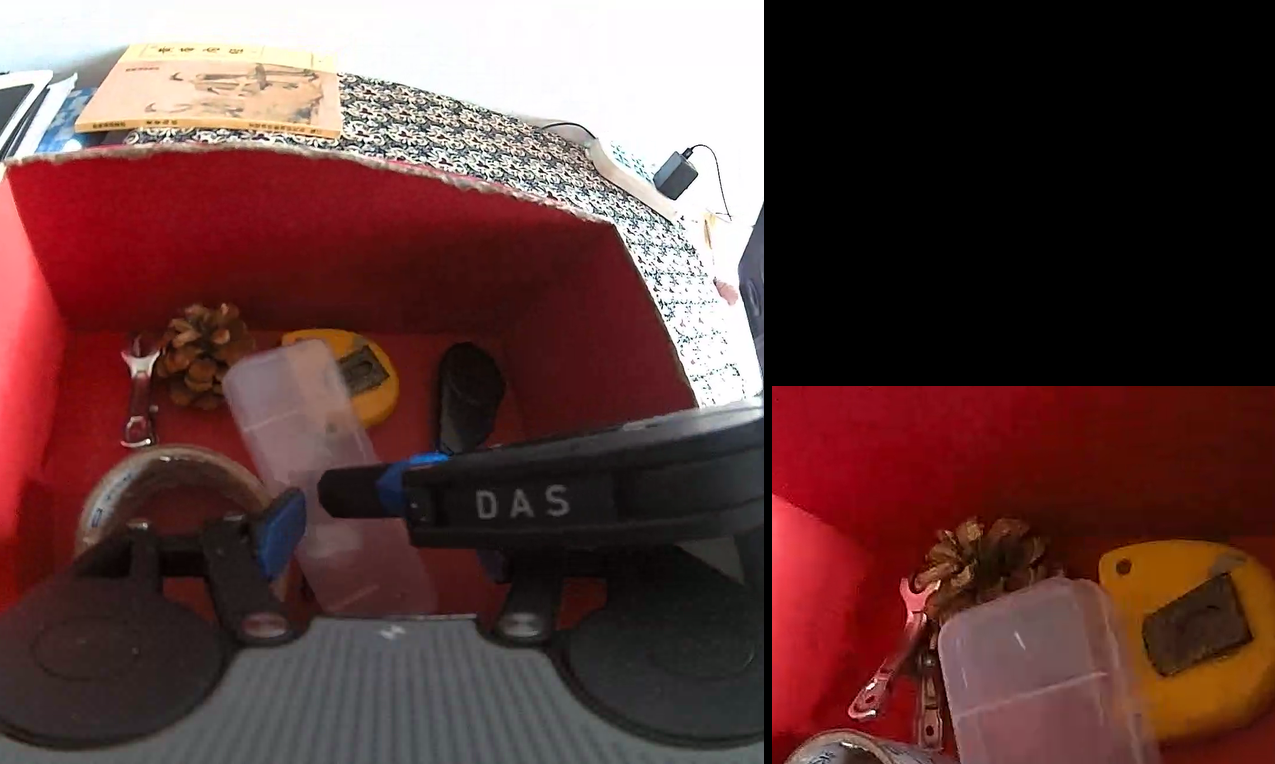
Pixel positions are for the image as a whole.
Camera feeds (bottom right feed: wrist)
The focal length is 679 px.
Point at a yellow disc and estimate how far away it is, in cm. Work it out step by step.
Pixel: (1205, 635)
Edge pixels: (1174, 540), (1240, 725)
Apparent span = sqrt((1240 - 1174)**2 + (725 - 540)**2) = 196 px
Physical span ~ 5.8 cm
Depth = focal length * physical span / apparent span = 679 * 5.8 / 196 = 20.1 cm
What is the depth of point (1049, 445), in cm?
17.5
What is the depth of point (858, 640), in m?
0.284
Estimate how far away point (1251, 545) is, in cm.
20.0
